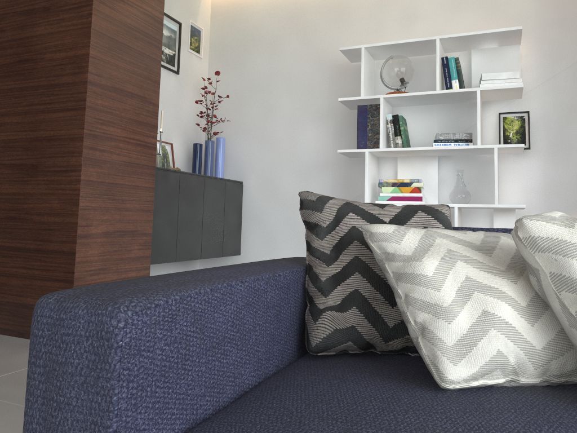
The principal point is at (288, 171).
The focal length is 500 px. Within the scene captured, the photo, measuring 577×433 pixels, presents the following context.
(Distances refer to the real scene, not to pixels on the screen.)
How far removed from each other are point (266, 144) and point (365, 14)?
1238mm

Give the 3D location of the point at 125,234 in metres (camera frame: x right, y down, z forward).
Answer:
(-0.88, 0.34, 2.68)

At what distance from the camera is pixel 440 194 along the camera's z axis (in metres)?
3.38

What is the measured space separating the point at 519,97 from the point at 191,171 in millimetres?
2454

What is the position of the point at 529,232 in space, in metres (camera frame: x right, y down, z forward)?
(0.47, 0.12, 0.97)

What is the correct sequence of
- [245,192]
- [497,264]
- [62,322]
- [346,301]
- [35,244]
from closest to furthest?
[62,322] < [497,264] < [346,301] < [35,244] < [245,192]

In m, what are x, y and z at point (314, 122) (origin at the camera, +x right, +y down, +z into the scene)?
(0.20, -0.38, 3.81)

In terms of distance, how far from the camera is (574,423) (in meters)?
0.75

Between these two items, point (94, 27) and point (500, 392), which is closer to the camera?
point (500, 392)

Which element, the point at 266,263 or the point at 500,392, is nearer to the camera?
the point at 500,392

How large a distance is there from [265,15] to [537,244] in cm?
350

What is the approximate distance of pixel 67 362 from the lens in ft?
2.15

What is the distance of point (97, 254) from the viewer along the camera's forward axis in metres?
2.50

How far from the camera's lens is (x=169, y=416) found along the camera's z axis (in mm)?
721

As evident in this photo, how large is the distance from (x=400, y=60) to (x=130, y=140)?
1792 mm

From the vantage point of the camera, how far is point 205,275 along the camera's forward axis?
91 centimetres

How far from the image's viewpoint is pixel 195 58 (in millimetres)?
4085

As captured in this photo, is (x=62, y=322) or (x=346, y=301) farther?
(x=346, y=301)

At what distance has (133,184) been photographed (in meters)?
2.75

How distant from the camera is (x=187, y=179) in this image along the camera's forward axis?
10.8 feet

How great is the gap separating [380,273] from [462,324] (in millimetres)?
274

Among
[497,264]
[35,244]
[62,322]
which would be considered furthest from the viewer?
[35,244]

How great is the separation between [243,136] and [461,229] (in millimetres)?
2890
